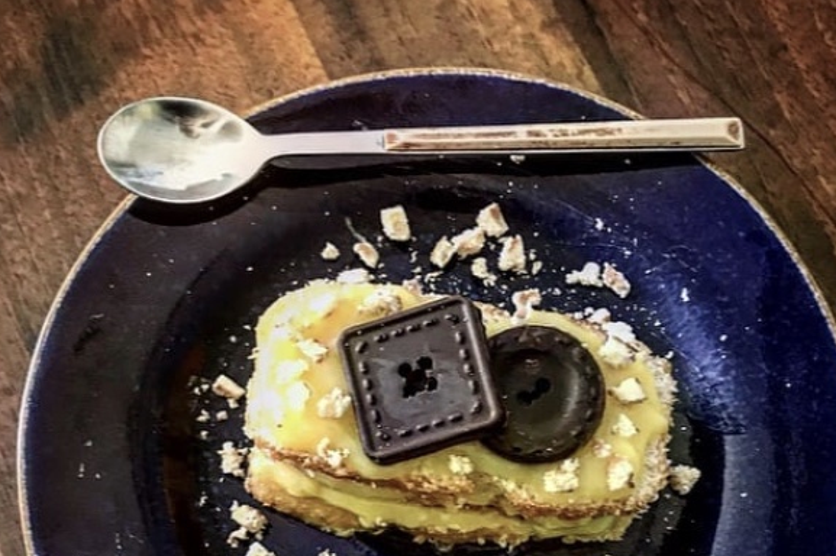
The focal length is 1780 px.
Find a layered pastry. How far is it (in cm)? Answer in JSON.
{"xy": [452, 472], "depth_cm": 41.9}
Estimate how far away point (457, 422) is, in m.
0.402
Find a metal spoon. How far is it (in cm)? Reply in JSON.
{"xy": [238, 149], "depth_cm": 43.2}
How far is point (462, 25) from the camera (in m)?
0.461
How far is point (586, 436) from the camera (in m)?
0.413
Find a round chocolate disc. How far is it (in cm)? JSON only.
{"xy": [544, 394], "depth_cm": 41.2}
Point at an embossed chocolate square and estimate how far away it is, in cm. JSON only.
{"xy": [420, 380], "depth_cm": 40.7}
